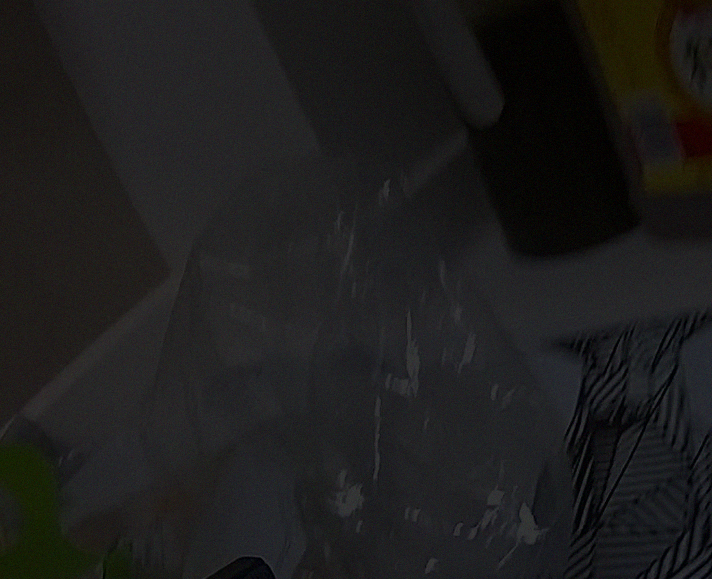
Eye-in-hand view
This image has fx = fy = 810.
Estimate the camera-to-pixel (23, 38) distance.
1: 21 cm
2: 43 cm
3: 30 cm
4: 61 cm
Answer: 2
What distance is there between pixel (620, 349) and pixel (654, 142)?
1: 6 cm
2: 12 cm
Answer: 2
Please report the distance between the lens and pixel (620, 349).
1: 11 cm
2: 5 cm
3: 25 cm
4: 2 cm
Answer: 3
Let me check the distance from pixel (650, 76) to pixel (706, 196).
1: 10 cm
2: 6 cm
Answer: 2
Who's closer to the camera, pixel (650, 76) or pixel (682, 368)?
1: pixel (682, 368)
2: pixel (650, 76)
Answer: 1
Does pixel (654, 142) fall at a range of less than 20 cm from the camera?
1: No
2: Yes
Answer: 1
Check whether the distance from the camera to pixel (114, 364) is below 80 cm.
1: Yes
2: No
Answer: 1
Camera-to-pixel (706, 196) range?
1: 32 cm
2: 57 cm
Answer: 1
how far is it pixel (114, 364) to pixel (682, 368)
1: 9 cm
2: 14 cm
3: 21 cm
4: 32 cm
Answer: 4
